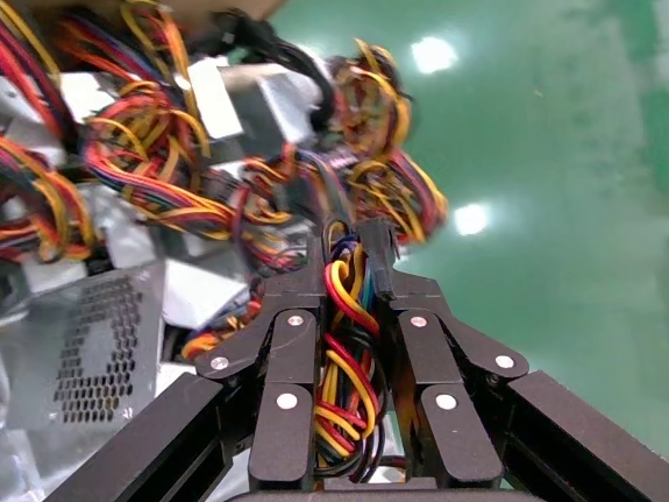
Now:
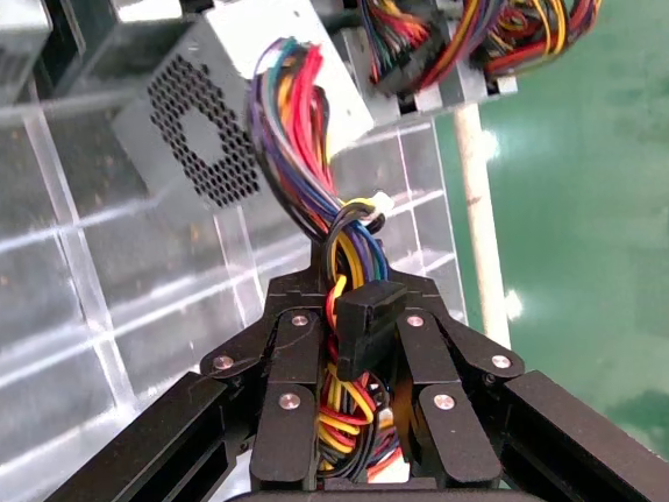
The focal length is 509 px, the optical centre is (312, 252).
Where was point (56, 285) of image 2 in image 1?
[2, 462]
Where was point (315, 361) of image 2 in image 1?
on the gripper
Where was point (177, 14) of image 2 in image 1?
[83, 275]
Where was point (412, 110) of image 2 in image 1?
hidden
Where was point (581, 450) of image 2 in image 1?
on the gripper
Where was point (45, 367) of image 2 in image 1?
out of view
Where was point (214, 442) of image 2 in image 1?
on the gripper
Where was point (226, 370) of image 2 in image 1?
on the gripper
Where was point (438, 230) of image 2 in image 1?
hidden
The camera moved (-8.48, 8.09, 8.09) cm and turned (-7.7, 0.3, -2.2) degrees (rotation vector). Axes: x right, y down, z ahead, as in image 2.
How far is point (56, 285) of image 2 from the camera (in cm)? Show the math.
Match in image 1: (2, 462)
Lens distortion: small
Corrected for the turn = (2, 462) rotated by (7.7, -0.3, 2.2) degrees = (5, 375)
Disparity in y = 375 - 285 = 90 px
Pixels from centre = 375 - 252 = 123 px
Depth = (focal length × move down - pixels from centre × move ahead) / disparity = (509 × 8.09 - 123 × 8.09) / 90 = (4117.81 - 995.07) / 90 = 3122.74 / 90 = 34.7 cm
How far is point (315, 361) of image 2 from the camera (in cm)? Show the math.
Match in image 1: it moves with the camera, so can't triangulate
Depth by eye ≈ 10.6 cm
